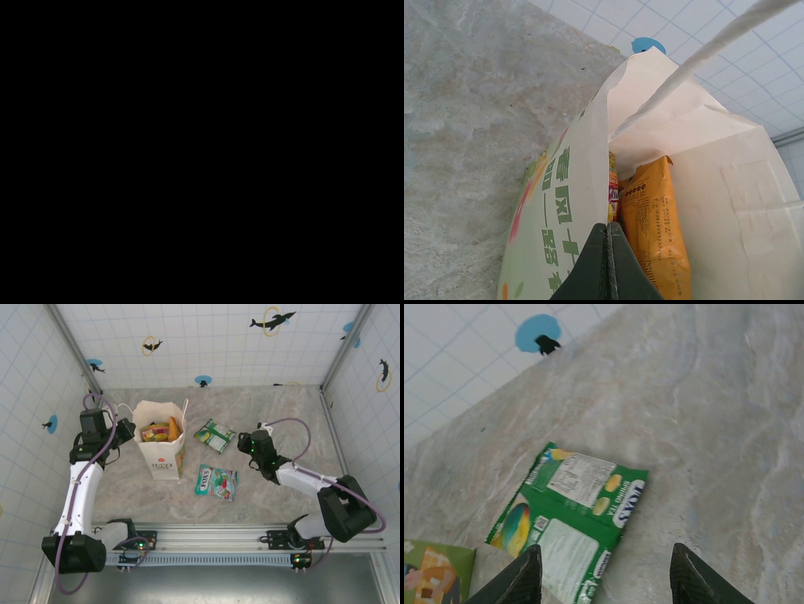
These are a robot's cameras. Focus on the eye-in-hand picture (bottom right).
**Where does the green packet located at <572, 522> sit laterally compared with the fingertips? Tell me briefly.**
Estimate: 3.0 cm to the left.

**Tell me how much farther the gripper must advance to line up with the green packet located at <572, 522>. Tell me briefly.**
Roughly 12.0 cm ahead of the tips.

